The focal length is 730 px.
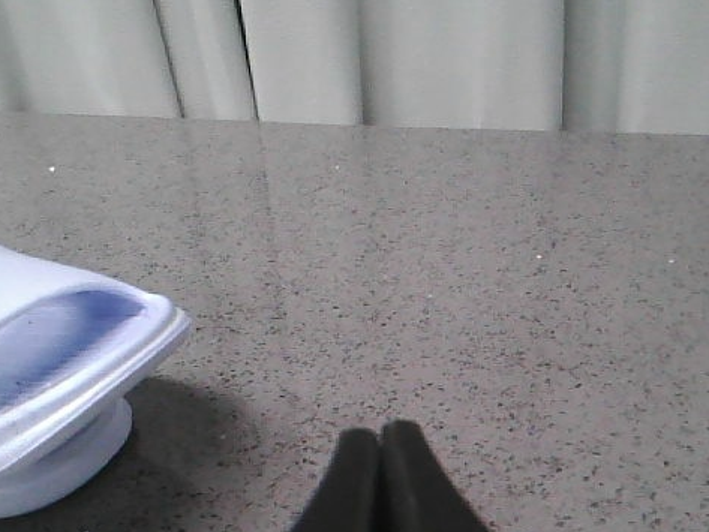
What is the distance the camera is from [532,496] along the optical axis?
0.903ft

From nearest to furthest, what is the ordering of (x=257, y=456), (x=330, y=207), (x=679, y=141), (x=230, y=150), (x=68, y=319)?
(x=68, y=319) < (x=257, y=456) < (x=330, y=207) < (x=679, y=141) < (x=230, y=150)

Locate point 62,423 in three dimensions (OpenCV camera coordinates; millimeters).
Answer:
(-88, 48, 226)

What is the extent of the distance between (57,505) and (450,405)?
0.540 feet

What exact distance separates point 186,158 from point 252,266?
0.191 m

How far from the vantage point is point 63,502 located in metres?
0.293

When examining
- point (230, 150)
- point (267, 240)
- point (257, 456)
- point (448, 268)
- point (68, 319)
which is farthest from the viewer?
point (230, 150)

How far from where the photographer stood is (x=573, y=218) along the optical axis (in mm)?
462

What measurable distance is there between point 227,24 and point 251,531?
47.0 cm

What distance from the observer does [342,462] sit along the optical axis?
9.8 centimetres

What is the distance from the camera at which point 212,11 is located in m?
0.622

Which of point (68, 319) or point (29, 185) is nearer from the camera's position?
point (68, 319)

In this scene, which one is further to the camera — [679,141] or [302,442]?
[679,141]

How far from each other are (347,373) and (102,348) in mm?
127

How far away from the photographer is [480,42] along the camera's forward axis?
1.886 ft

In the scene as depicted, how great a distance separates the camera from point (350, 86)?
62.5 centimetres

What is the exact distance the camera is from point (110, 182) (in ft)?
1.852

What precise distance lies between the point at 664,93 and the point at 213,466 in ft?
1.459

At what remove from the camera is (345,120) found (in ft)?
2.094

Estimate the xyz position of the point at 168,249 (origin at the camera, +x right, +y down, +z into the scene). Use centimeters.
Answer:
(-11.7, -1.0, 46.7)

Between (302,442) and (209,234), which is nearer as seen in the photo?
(302,442)

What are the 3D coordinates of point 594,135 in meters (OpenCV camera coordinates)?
(0.189, -0.103, 0.576)

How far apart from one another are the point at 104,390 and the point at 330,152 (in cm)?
37.7
